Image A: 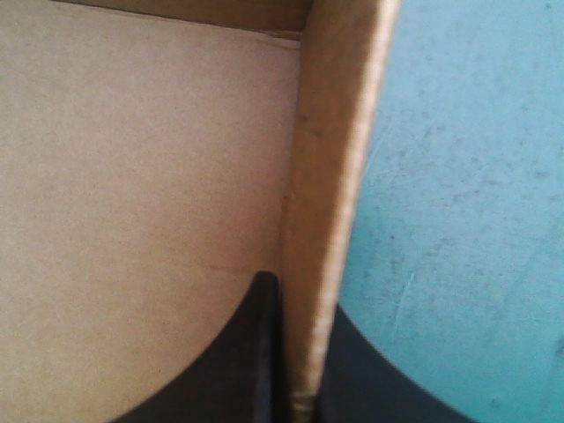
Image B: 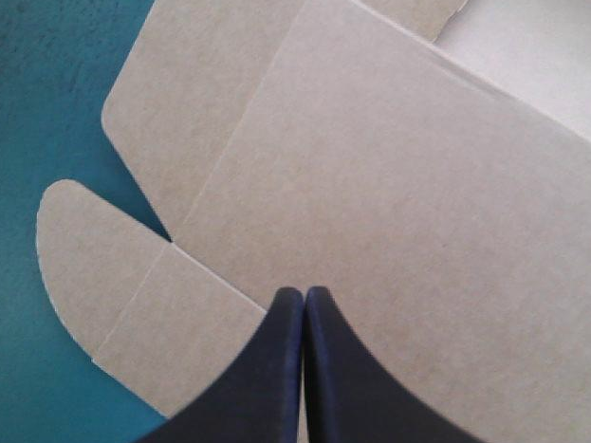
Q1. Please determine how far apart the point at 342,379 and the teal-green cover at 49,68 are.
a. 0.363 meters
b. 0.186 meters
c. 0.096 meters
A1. a.

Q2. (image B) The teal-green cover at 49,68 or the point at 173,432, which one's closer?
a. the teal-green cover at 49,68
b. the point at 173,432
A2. b.

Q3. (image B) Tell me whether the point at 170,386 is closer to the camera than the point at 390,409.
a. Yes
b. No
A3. b.

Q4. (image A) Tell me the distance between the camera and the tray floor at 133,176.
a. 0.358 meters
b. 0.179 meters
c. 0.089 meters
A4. b.

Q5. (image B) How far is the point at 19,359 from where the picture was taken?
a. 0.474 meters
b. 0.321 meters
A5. b.

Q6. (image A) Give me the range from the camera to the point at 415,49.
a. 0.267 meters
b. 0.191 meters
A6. b.

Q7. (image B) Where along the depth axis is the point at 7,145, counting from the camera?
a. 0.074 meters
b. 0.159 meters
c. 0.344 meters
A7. c.

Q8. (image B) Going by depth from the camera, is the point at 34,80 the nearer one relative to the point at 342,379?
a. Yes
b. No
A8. b.

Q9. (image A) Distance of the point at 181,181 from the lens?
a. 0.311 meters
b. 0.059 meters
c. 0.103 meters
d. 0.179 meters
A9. d.

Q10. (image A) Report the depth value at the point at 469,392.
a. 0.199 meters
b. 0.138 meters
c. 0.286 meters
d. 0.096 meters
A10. a.

